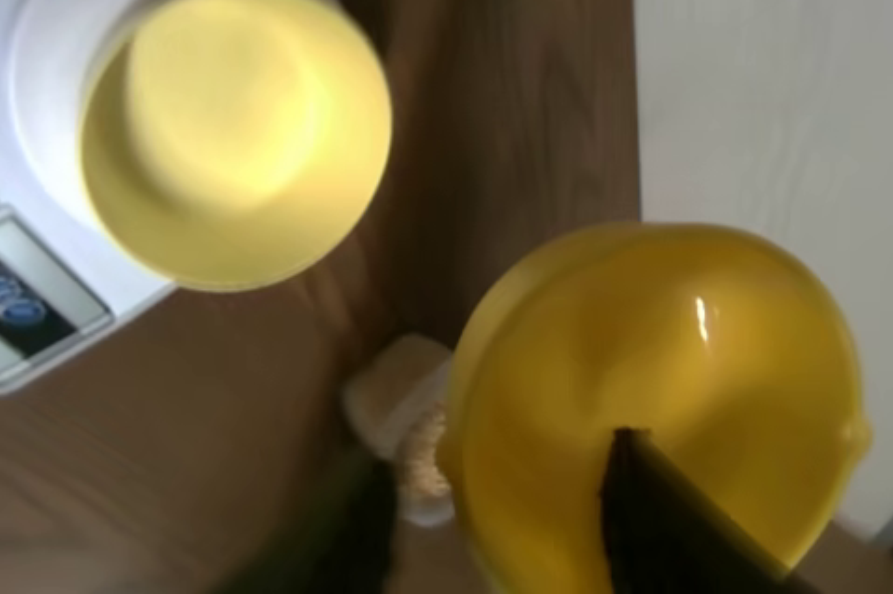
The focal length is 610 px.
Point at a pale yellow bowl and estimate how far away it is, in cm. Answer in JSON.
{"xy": [237, 118], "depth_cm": 25.9}
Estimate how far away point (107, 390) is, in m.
0.32
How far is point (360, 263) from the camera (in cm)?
40.9
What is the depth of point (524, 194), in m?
0.51
